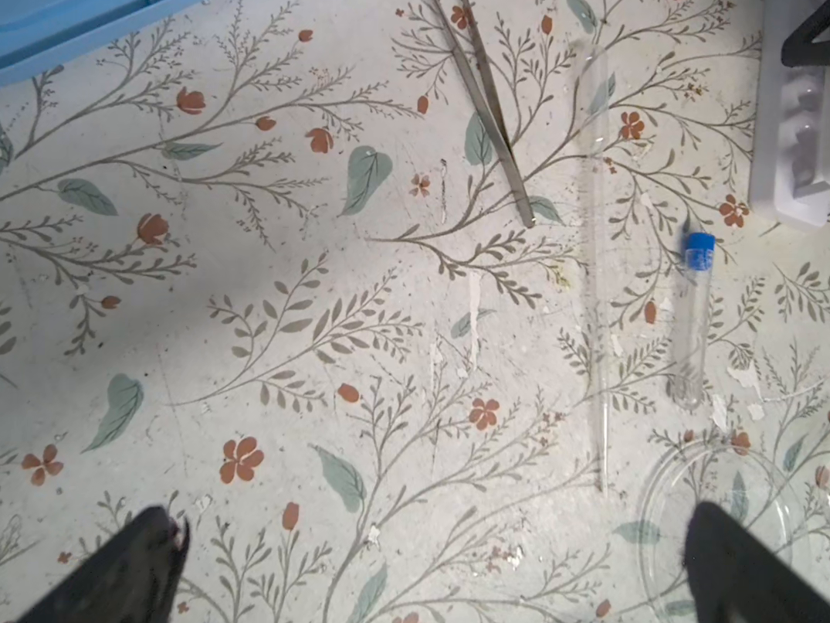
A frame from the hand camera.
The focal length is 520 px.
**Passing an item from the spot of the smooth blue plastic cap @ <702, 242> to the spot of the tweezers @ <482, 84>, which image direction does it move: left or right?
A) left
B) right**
A) left

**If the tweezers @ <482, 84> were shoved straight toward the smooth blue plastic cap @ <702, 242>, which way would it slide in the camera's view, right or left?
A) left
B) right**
B) right

